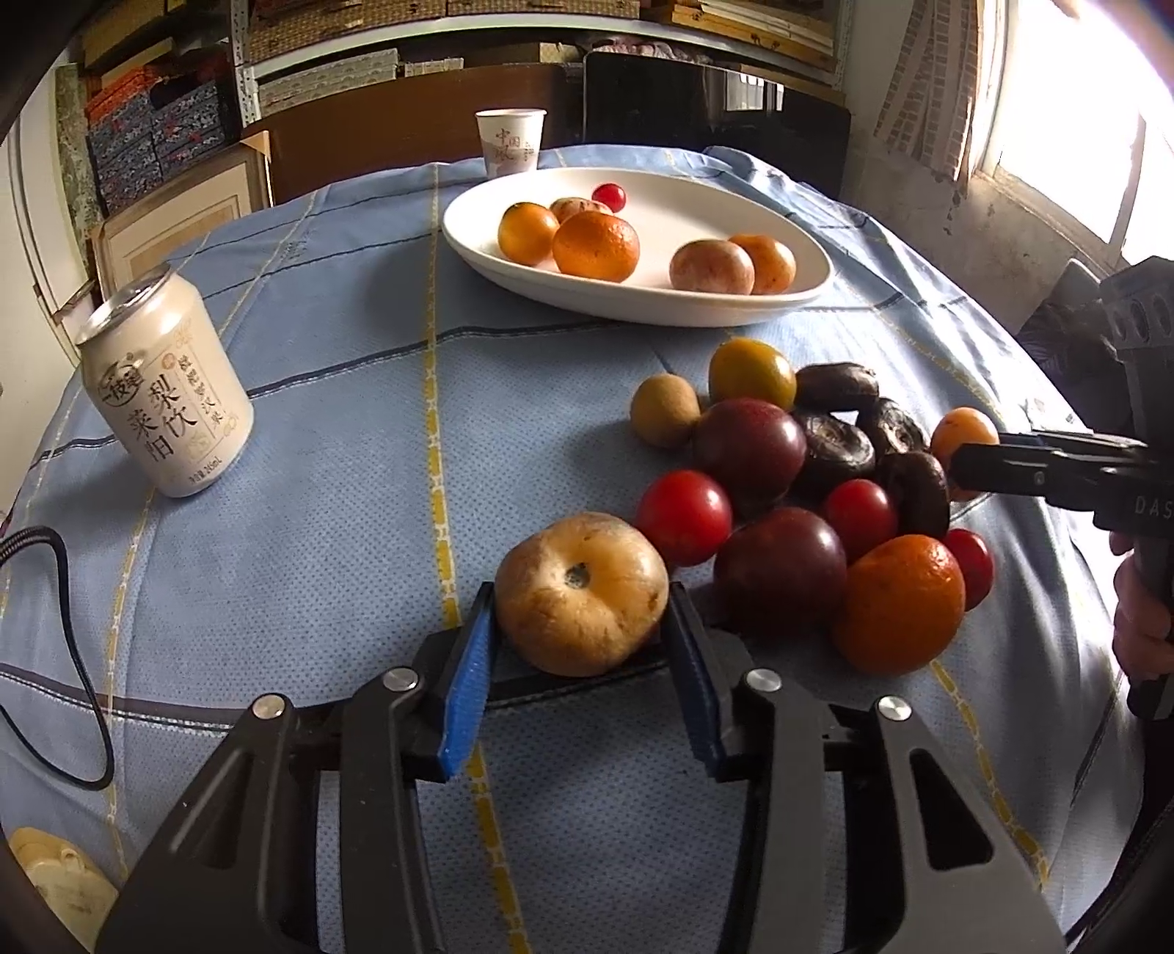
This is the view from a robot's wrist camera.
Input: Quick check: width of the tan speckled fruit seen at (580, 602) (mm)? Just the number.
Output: 41
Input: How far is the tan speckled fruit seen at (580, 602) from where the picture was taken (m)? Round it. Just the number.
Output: 0.10
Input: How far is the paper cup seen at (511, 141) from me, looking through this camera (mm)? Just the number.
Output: 354
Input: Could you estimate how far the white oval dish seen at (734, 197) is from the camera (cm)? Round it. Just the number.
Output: 31
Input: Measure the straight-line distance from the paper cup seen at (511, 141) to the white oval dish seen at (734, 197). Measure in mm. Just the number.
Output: 227
